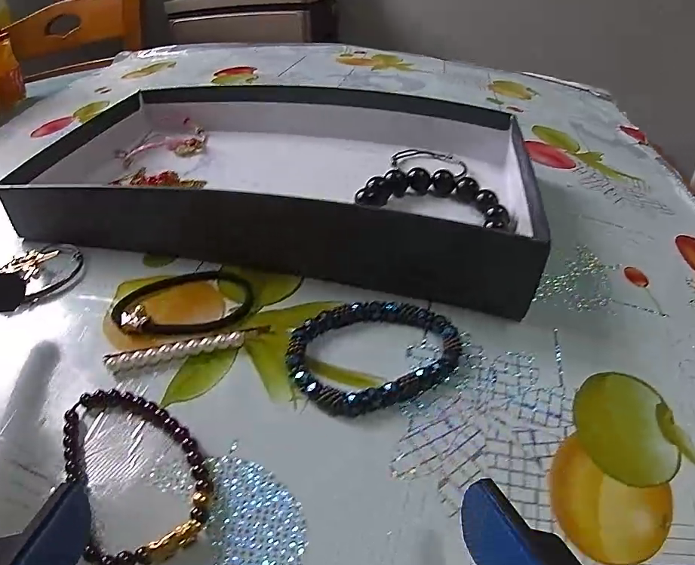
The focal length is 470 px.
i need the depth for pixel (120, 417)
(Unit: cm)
14.7 centimetres
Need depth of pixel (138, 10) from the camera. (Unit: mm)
687 millimetres
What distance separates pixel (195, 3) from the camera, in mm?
1033 millimetres
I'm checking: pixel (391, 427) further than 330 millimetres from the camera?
no
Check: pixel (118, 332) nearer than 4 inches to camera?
no
